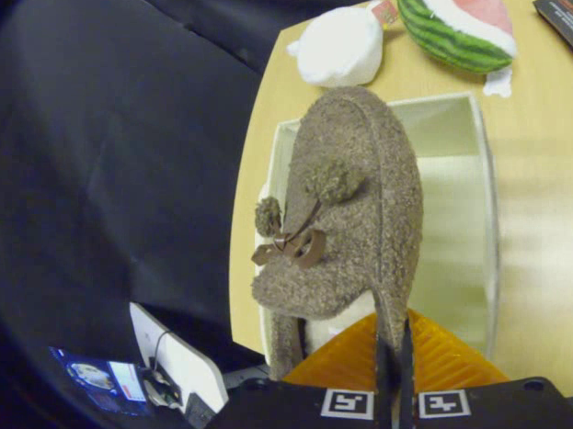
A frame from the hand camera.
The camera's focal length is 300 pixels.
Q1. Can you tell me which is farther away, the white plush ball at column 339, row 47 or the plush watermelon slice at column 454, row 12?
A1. The white plush ball.

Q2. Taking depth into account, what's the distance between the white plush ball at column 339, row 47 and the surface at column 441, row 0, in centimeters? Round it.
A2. approx 17 centimeters

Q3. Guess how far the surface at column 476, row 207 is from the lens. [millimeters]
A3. Roughly 277 millimeters from the viewpoint.

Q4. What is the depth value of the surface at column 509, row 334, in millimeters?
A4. About 243 millimeters from the camera.

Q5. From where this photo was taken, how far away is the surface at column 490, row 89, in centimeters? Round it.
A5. That's 29 centimeters.

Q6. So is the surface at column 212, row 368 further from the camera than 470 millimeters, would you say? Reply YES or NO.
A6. YES.

